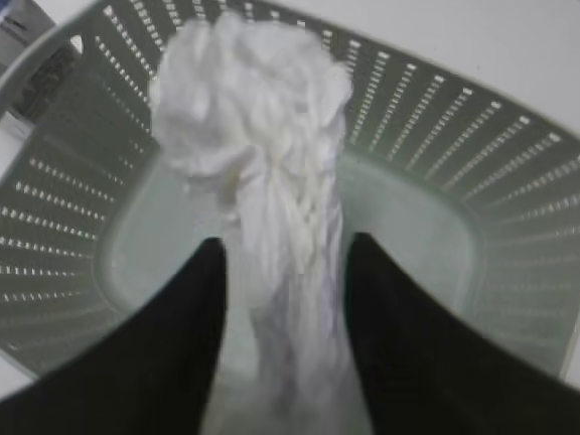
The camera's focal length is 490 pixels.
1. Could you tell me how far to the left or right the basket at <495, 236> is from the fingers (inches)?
About 3.9 inches to the right.
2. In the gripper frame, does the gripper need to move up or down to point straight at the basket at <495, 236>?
You'd move down.
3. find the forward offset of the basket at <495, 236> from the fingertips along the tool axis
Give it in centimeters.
9.5 centimeters ahead.
